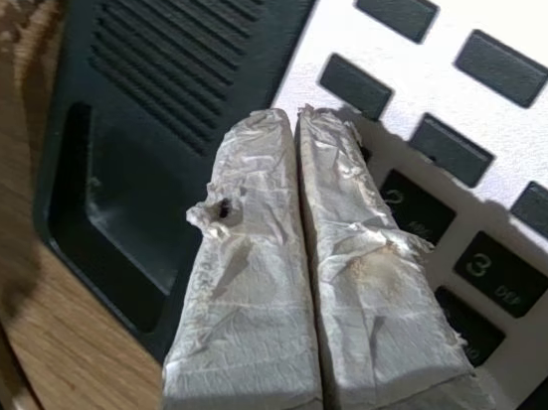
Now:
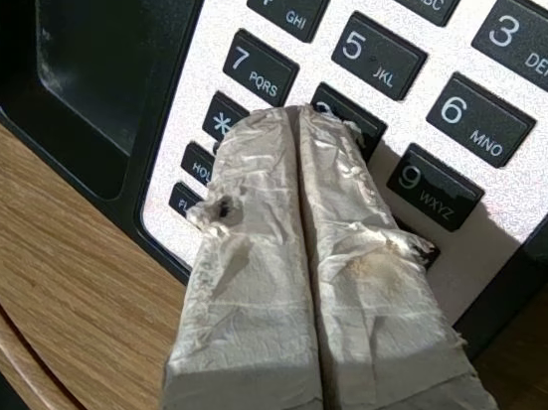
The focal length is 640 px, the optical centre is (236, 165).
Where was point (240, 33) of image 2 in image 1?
hidden
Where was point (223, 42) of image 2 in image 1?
hidden
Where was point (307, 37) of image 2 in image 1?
hidden
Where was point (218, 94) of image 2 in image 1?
hidden
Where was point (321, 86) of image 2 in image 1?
hidden
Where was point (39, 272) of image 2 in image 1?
[78, 376]
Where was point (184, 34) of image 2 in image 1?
hidden
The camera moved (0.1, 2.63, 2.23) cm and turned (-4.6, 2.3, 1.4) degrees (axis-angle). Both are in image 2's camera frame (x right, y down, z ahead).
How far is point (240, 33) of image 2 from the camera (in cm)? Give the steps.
Same point in image 1: hidden, so can't triangulate
Depth by eye ≈ 12.3 cm
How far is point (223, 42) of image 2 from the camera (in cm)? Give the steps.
Same point in image 1: hidden, so can't triangulate
Depth by eye ≈ 12.7 cm
